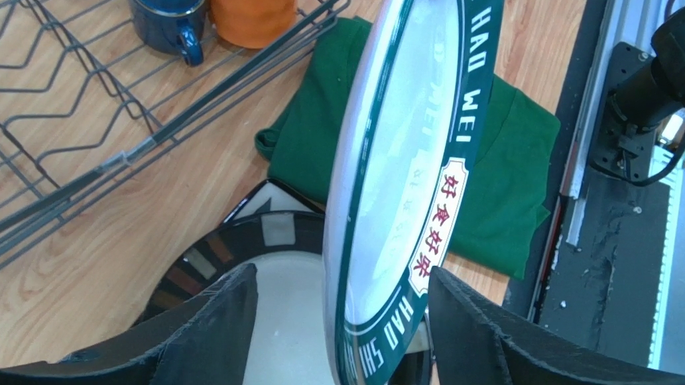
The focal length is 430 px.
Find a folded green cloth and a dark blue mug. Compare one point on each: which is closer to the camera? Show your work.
Folded green cloth: at (502, 171), depth ≈ 42.7 cm
Dark blue mug: at (168, 12), depth ≈ 34.9 cm
Comparison: 34.9 < 42.7
Closer to the camera: dark blue mug
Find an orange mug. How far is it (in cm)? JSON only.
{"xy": [252, 8], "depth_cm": 37.2}
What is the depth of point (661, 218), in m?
0.472
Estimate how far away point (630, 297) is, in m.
0.433
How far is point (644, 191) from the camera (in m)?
0.481
